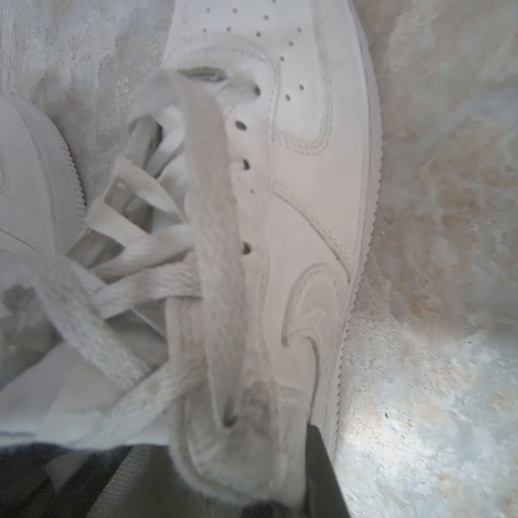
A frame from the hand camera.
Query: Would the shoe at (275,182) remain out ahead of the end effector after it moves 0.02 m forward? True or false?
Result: True.
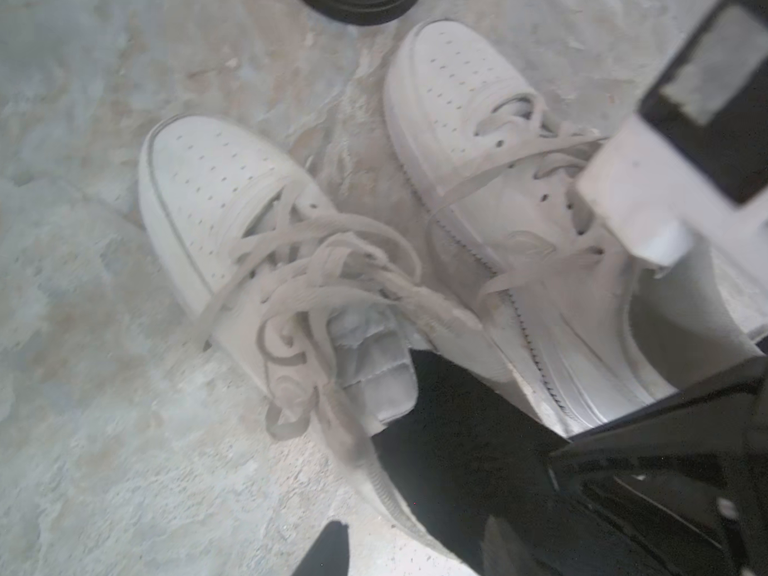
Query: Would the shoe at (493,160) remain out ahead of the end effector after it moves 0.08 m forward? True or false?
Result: True.
